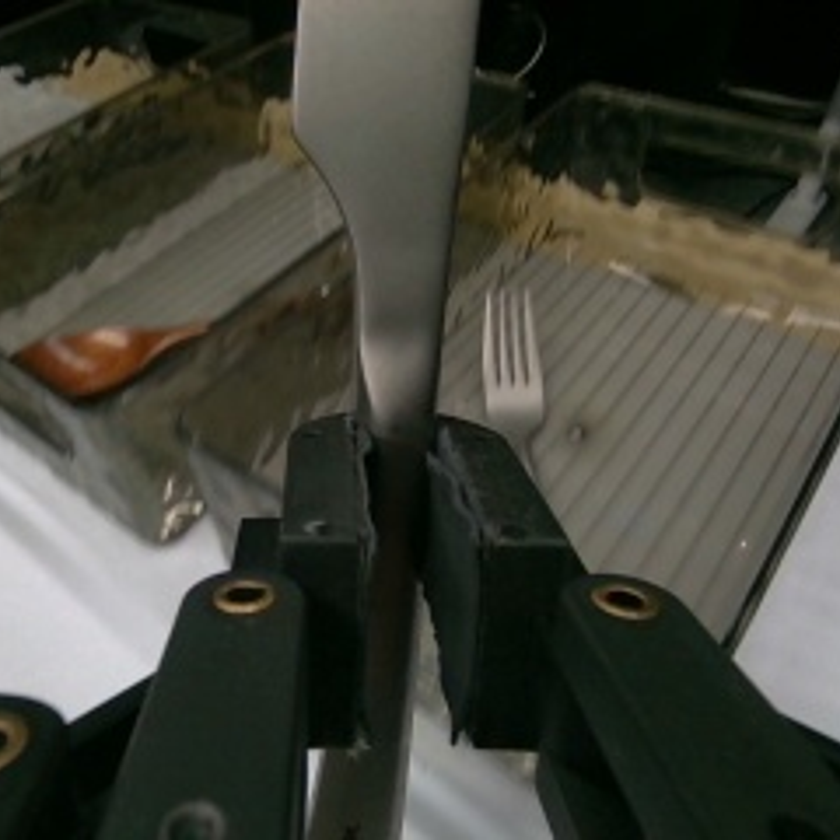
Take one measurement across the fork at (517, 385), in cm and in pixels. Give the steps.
Actual size ~ 2.2 cm
Opposite edges: (484, 385), (540, 385)
Size in pixels = 540 - 484 = 56 px
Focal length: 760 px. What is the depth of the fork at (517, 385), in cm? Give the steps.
Depth = focal length * actual size / size in pixels = 760 * 2.2 / 56 = 29.9 cm
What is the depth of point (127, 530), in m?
0.291
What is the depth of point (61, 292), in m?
0.395
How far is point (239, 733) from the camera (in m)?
0.053
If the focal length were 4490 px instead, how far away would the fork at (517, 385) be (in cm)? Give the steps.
Depth = focal length * actual size / size in pixels = 4490 * 2.2 / 56 = 176.4 cm
